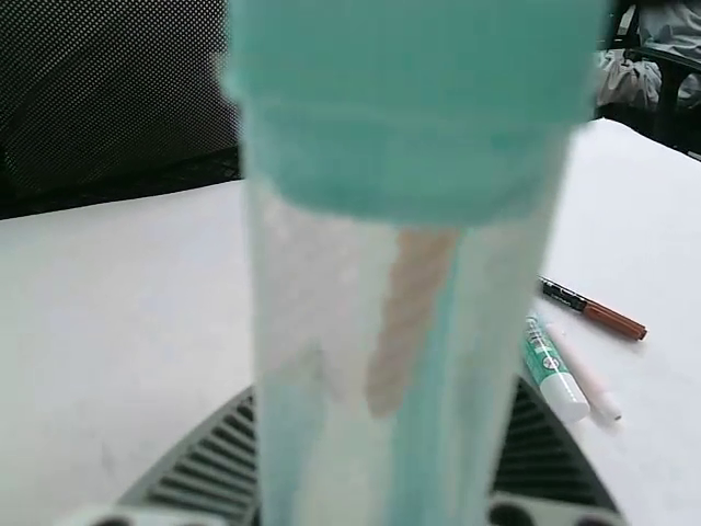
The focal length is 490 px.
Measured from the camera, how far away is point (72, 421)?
244mm

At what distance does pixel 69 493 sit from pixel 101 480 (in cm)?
1.3

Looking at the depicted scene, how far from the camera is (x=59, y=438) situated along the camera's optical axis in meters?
0.236

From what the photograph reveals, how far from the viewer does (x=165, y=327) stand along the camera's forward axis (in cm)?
29.5

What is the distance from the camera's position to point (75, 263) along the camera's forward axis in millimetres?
347

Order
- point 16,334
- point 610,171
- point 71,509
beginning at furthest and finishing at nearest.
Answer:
point 610,171
point 16,334
point 71,509

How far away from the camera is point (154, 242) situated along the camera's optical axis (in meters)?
0.365

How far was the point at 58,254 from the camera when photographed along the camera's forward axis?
1.166ft

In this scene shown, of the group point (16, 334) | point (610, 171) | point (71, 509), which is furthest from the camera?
point (610, 171)

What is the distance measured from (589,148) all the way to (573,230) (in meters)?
0.215

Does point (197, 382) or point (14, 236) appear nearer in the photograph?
point (197, 382)

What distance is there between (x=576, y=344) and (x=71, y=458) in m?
0.304

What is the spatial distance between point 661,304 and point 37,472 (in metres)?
0.414

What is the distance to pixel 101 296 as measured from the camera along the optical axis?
0.319m

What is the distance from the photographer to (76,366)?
0.894 feet

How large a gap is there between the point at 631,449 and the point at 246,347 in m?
0.219

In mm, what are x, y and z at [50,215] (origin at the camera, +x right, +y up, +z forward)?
(-238, 42, 397)

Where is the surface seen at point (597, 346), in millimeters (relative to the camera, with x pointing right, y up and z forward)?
(168, -53, 336)

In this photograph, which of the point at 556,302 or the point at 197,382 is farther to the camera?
the point at 556,302

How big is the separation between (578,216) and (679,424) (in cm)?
24.0

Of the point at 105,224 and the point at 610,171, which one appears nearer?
the point at 105,224

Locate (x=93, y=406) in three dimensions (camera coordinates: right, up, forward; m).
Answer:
(-0.129, -0.070, 0.251)

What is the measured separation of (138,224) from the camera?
1.264 ft
